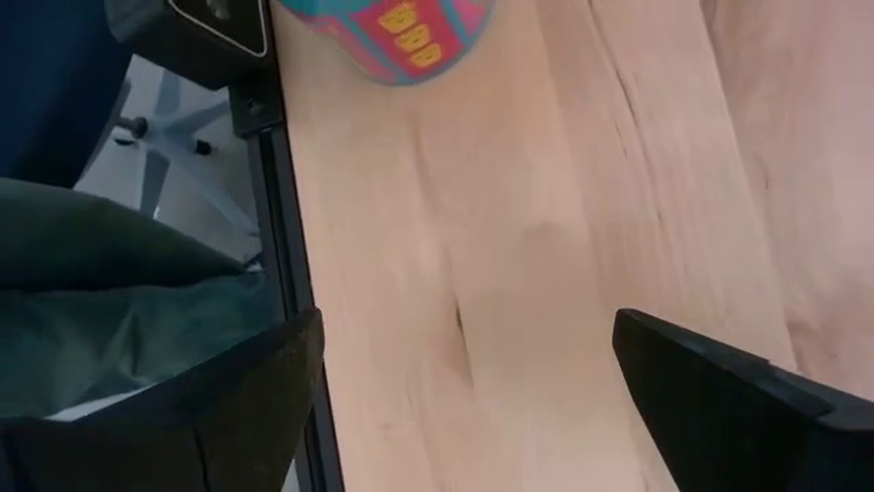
How much more forward travel do the fingers need to be level with the black rail at (280, 246)? Tell me briefly.
Answer: Still 7.4 cm.
How much left-right adjustment before the fingers are lined up with the black rail at (280, 246)? Tell me briefly.
Answer: 7.3 cm to the left to line up with the black rail at (280, 246).
